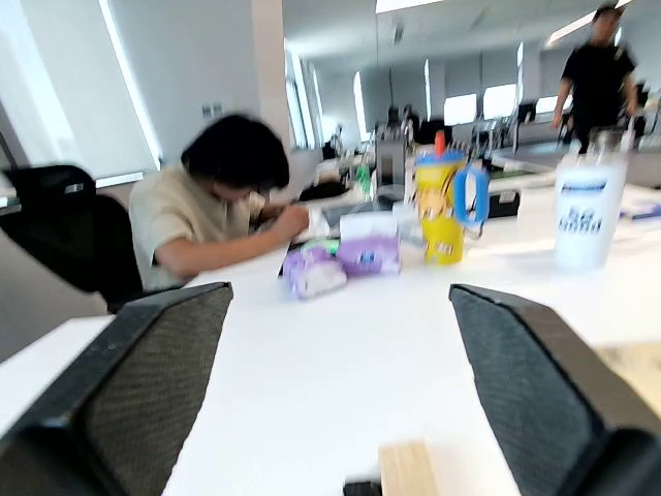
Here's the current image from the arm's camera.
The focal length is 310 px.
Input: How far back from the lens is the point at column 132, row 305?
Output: Estimated at 7.0 centimeters.
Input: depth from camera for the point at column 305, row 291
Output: 53.6 centimeters, roughly.
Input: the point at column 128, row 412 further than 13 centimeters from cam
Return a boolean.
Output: False
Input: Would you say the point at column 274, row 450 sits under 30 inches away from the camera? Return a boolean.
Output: True
